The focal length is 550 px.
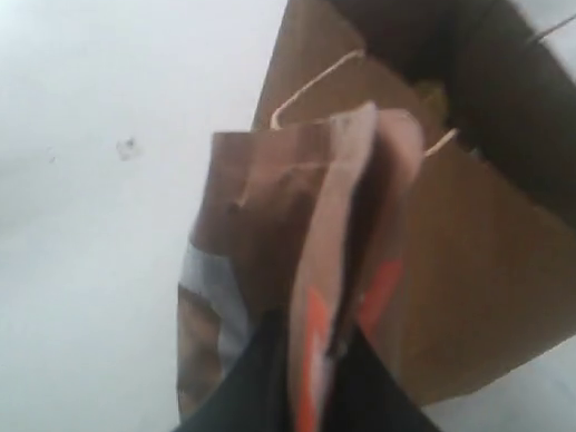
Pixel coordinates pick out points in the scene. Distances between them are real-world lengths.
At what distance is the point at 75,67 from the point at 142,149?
14.0cm

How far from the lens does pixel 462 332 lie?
1.070 ft

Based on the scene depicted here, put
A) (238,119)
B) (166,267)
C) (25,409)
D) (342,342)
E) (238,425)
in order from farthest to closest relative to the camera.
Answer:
(238,119), (166,267), (25,409), (342,342), (238,425)

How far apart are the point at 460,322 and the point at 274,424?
267 mm

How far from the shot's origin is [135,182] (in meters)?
0.559

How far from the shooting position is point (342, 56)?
316 millimetres

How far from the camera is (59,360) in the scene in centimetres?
44.7

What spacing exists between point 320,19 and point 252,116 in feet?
1.080

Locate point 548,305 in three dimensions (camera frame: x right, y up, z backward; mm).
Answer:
(146, -50, -304)

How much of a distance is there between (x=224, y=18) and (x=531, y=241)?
574mm

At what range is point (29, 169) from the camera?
546mm

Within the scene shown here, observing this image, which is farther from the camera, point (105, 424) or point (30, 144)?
point (30, 144)

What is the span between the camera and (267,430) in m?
0.075

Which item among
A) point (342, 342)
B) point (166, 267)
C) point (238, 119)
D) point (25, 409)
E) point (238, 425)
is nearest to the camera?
point (238, 425)

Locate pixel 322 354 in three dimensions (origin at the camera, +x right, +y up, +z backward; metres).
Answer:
(0.006, -0.024, -0.096)

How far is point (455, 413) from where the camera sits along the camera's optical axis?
47.6 centimetres

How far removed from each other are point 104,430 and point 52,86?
37.5 cm

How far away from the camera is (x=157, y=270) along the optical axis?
0.508m

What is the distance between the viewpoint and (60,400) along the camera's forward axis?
430 millimetres

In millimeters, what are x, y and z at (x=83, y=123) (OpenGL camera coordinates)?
(-216, 98, -591)

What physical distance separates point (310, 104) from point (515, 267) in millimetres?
158

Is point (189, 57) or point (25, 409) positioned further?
point (189, 57)

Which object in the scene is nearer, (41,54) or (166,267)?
(166,267)
